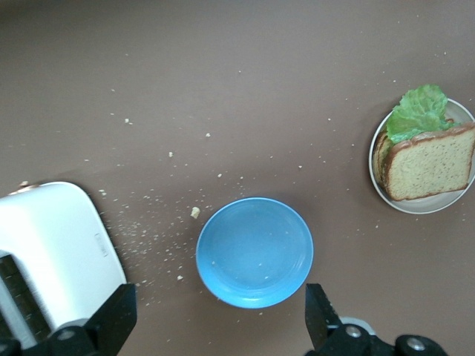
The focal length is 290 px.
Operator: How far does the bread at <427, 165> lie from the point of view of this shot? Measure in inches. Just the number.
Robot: 18.0
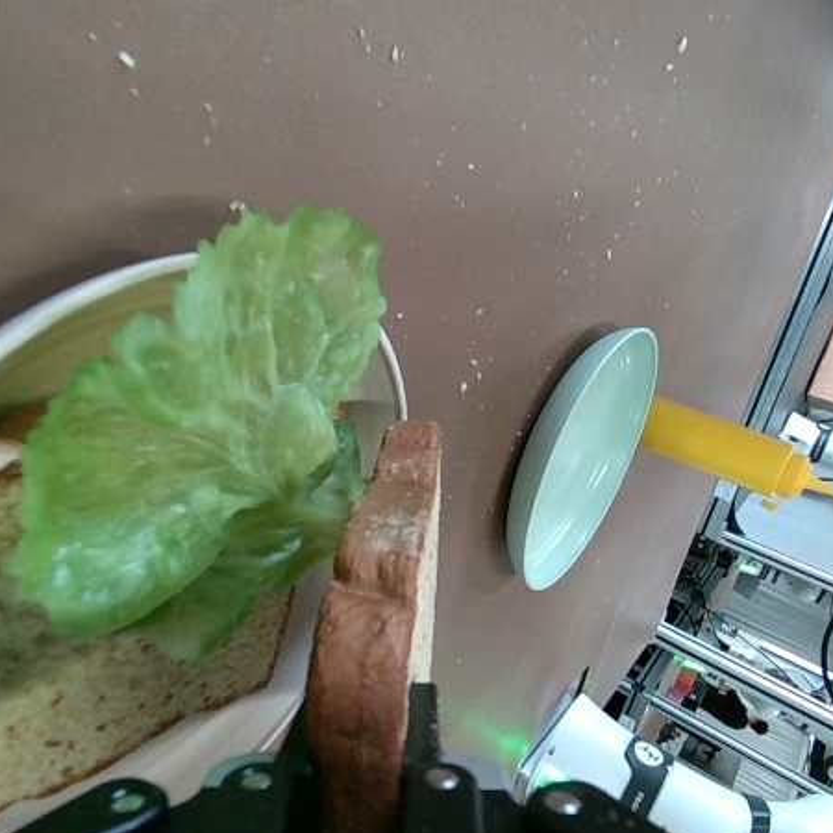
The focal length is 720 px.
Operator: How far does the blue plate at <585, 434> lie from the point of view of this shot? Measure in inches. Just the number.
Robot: 21.1
